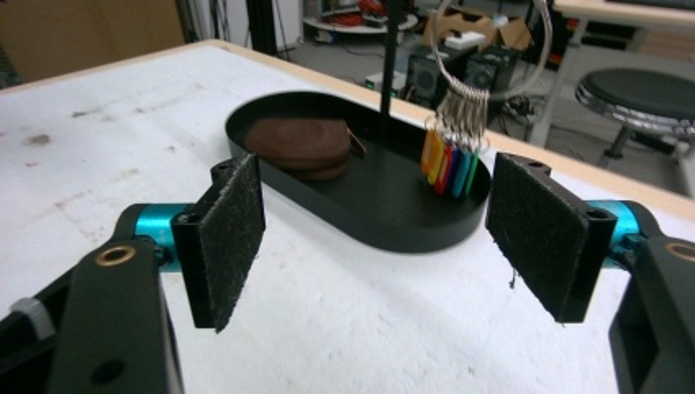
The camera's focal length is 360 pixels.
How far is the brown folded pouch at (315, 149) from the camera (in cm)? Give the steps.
Actual size ~ 12.7 cm
Endpoints: (246, 149), (364, 149)
Size in pixels = 364 - 246 = 118 px
Distance from the camera = focal length * actual size / size in pixels = 360 * 12.7 / 118 = 38.7 cm
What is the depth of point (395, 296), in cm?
25.4
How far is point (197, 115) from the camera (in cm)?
46.1
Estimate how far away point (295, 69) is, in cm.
63.3
